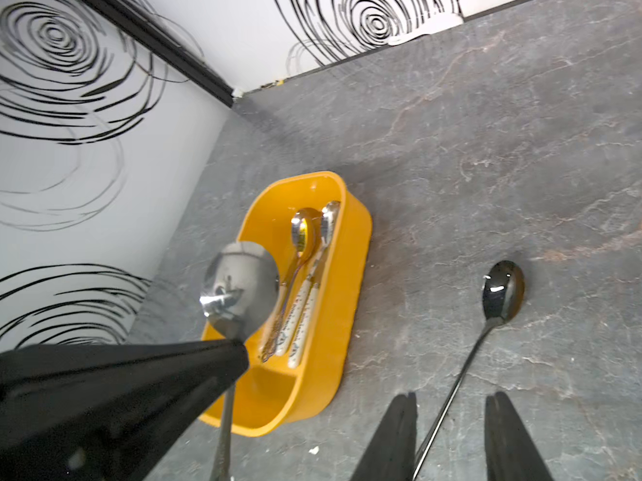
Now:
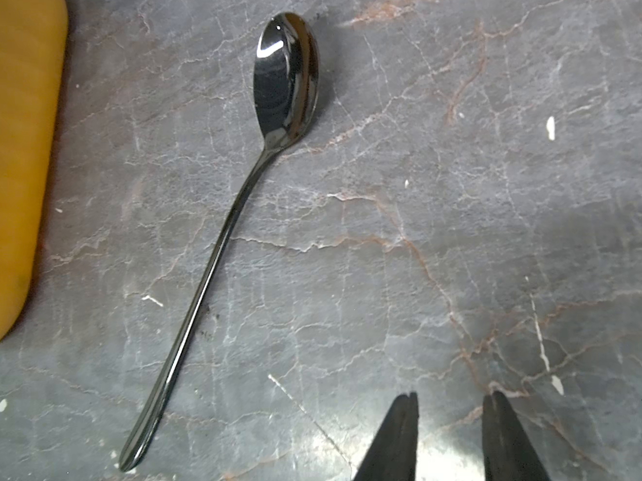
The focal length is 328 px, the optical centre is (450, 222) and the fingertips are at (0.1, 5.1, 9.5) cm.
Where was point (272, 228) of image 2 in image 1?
[488, 371]
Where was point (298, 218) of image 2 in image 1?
[504, 368]
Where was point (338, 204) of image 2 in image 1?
[530, 365]
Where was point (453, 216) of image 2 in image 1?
[603, 385]
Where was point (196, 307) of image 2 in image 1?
[443, 412]
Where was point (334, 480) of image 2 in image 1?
out of view
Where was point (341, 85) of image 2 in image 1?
[531, 294]
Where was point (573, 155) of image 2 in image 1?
out of view
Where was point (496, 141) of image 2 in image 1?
[628, 344]
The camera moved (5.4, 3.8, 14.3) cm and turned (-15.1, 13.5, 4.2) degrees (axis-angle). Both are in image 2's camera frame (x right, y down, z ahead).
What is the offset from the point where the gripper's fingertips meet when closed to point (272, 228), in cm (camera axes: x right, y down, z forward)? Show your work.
Same point in image 1: (488, 371)
Lens distortion: small
Without the rotation = (488, 371) rotated by (15.1, -13.5, -4.2) degrees = (417, 275)
Shift in x = 417 - 272 = 145 px
Pixels from centre = 417 - 450 = -33 px
Depth = (focal length * move right - pixels from centre * move ahead) / shift = (328 * 5.4 - (-33) * 14.3) / 145 = (1771.2 - (-471.9)) / 145 = 2243.1 / 145 = 15.5 cm
Right of the camera = (x - centre x) * depth / focal length = (272 - 450) * 15.5 / 328 = -8.4 cm
Down from the camera = (y - centre y) * depth / focal length = (228 - 222) * 15.5 / 328 = 0.3 cm
From the fingertips = (right, down, depth) - fingertips = (-8.4, 0.3, 15.5) - (0.1, 5.1, 9.5) = (-8.5, -4.8, 6.0) cm
Between the fingers? no
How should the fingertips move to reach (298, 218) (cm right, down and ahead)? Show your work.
Same point in image 1: (504, 368)
Lens distortion: small
Without the rotation = (504, 368) rotated by (15.1, -13.5, -4.2) degrees = (431, 271)
Shift in x = 431 - 298 = 133 px
Pixels from centre = 431 - 450 = -19 px
Depth = (focal length * move right - pixels from centre * move ahead) / shift = (328 * 5.4 - (-19) * 14.3) / 133 = (1771.2 - (-271.7)) / 133 = 2042.9 / 133 = 15.4 cm
Right of the camera = (x - centre x) * depth / focal length = (298 - 450) * 15.4 / 328 = -7.1 cm
Down from the camera = (y - centre y) * depth / focal length = (218 - 222) * 15.4 / 328 = -0.2 cm
From the fingertips = (right, down, depth) - fingertips = (-7.1, -0.2, 15.4) - (0.1, 5.1, 9.5) = (-7.2, -5.3, 5.9) cm
Between the fingers? no
